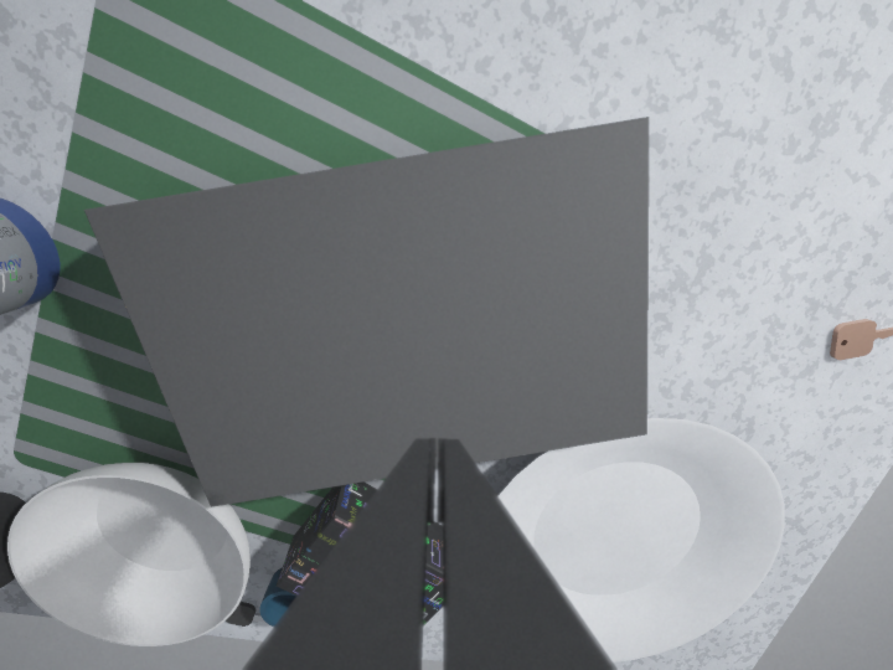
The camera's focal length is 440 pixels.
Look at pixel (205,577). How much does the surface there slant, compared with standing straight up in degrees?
51°
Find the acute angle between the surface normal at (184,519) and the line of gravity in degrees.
0°
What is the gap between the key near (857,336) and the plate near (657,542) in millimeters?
78 mm
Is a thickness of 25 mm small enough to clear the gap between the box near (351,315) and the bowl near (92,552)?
no
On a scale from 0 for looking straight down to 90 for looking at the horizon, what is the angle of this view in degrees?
20°
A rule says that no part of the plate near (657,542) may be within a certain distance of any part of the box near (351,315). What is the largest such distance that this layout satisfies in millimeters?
7 mm
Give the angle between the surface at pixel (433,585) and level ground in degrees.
0°
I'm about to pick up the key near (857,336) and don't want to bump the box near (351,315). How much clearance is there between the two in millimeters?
141 mm
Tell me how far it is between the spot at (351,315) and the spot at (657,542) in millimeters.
280 mm
